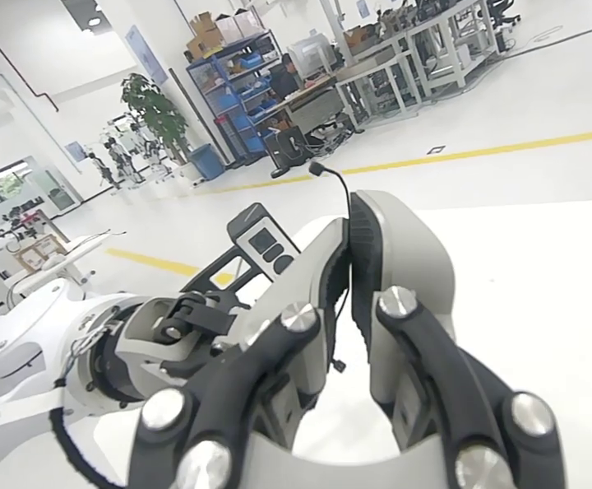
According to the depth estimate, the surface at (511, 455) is 0.06 m from the camera.
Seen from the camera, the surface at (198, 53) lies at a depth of 4.30 m.
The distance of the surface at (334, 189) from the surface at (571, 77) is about 2.12 m.
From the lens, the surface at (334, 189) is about 3.01 m away.
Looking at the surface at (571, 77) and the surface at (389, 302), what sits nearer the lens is the surface at (389, 302).
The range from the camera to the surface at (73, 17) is 6.32 m.
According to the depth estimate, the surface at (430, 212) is 0.66 m from the camera.
